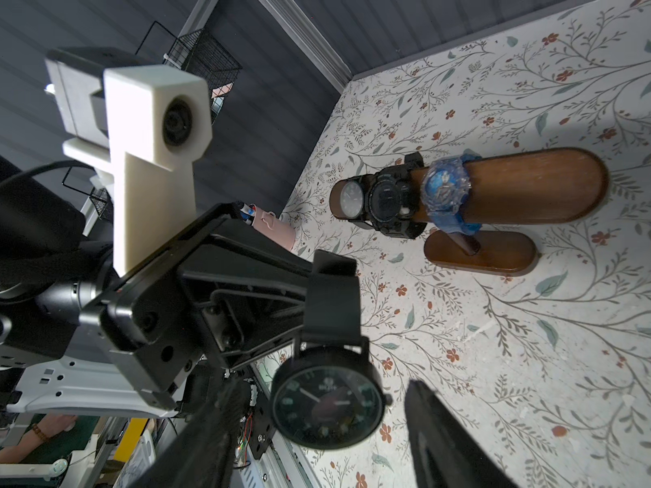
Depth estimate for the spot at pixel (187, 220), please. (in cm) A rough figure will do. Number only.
16
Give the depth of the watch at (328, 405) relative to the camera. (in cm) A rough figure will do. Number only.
9
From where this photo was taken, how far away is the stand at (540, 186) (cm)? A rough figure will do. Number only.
18
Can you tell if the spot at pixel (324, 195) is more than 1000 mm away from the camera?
nope
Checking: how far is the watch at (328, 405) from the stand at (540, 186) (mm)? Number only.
191
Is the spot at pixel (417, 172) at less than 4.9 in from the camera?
nope
